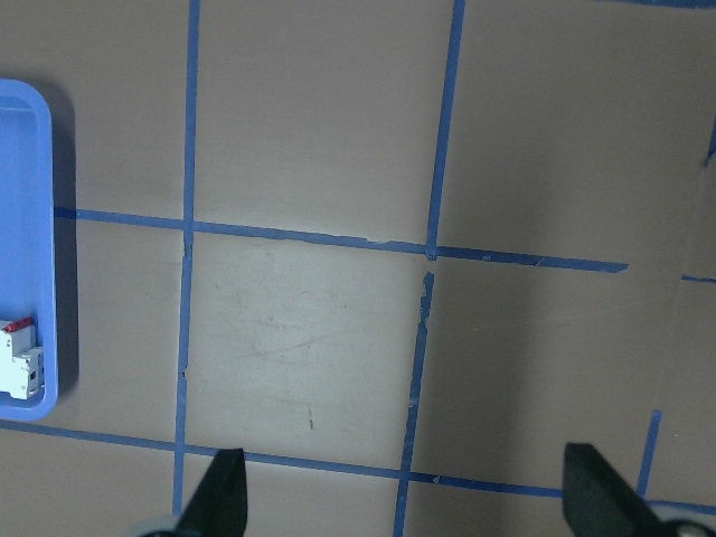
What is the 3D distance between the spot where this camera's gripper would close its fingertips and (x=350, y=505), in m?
0.44

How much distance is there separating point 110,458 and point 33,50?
1.374ft

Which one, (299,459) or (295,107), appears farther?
(299,459)

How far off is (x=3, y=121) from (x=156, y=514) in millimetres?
435

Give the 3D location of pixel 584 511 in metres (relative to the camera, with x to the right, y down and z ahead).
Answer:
(0.057, 0.061, 0.132)

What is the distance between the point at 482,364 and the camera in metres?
0.52

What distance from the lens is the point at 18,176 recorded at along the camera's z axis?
0.51m

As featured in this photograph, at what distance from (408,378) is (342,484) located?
0.14 meters

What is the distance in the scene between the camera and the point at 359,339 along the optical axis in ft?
1.70

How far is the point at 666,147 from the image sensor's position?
466mm

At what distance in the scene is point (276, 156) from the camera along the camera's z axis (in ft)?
1.61

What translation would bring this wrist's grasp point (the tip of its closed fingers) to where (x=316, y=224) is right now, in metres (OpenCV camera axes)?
(-0.056, -0.102, 0.339)

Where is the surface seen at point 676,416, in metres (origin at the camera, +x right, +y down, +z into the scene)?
(0.312, 0.145, 0.512)

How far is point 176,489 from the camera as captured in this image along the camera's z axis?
1.848 ft

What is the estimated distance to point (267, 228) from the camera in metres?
0.50

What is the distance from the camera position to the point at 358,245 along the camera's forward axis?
501 mm

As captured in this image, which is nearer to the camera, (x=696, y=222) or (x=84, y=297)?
(x=696, y=222)

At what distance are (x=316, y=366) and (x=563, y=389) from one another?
9.73 inches

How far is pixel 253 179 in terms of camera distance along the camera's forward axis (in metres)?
0.49

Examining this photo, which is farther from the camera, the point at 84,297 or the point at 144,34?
the point at 84,297

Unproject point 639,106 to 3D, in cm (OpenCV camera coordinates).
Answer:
(24.8, -14.6, 46.2)

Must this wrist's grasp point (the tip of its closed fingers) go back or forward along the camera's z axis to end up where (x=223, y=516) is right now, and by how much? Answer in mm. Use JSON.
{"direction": "back", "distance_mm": 38}

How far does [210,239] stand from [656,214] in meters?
0.42

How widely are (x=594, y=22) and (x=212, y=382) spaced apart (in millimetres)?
495

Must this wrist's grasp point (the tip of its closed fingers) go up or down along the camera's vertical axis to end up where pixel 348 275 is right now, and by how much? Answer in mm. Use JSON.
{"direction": "up", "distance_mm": 52}
